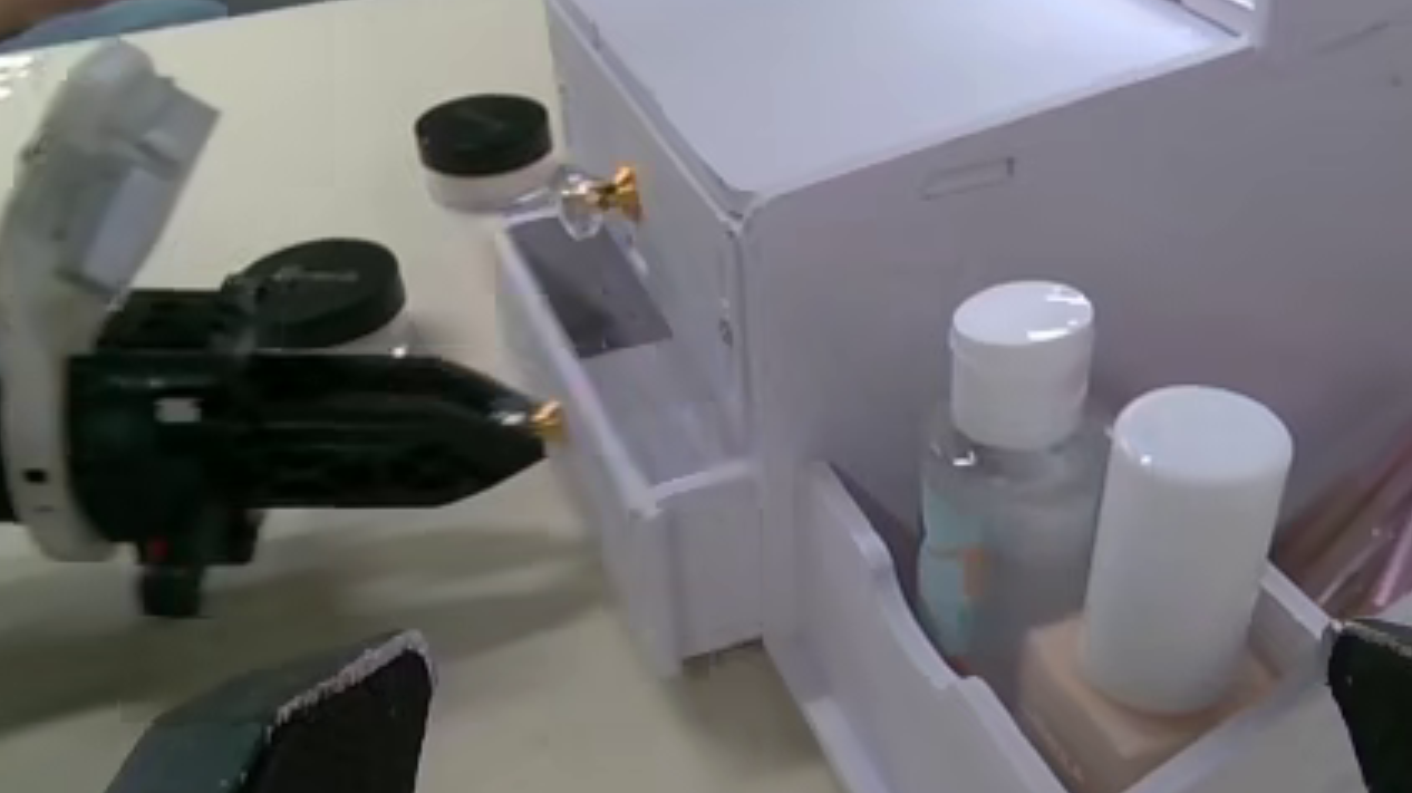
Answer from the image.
After a top-bottom mirror of this image, would the black lid sit in the right or left half?
left
Imagine arms parked at each side of the frame. Which arm, left or right, would need to stretch less to reach the black lid?
left
If you read the image row by row starting at the bottom edge, which of the white cylindrical cap at <1199, 470> or the black lid comes up first?
the white cylindrical cap
When rendering a z-buffer whose values increase with distance from the camera, which has the larger value, the white cylindrical cap at <1199, 470> or the black lid?
the black lid
